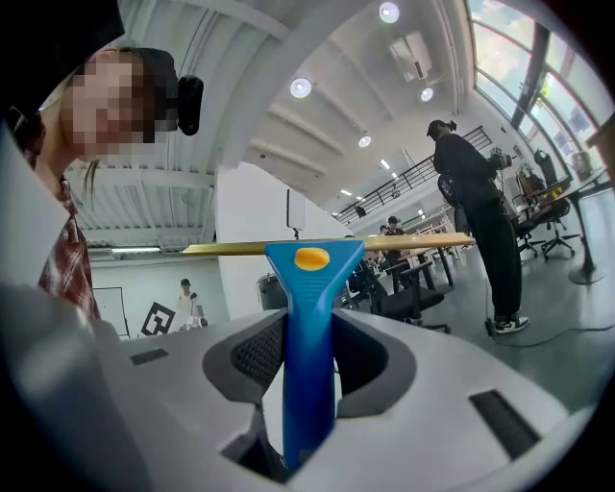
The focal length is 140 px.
pixel (299, 150) vs pixel (433, 298), which is further away
Reply in plain English.
Comparing pixel (433, 298) and pixel (299, 150), the more distant object is pixel (299, 150).
So how far away from us is pixel (272, 304) in this picture? Reply in plain English.
Seen from the camera, pixel (272, 304) lies at a depth of 1.49 meters.
Okay, pixel (431, 308) versus pixel (313, 171): which one's closer to the camera? Reply in plain English.
Looking at pixel (431, 308) and pixel (313, 171), what sits nearer the lens is pixel (431, 308).
Depth of pixel (375, 179) from the viewer? Reply in plain English.
Pixel (375, 179) appears at a camera distance of 7.06 meters.
Is pixel (291, 151) at less than 9.7 meters from the camera?
Yep.
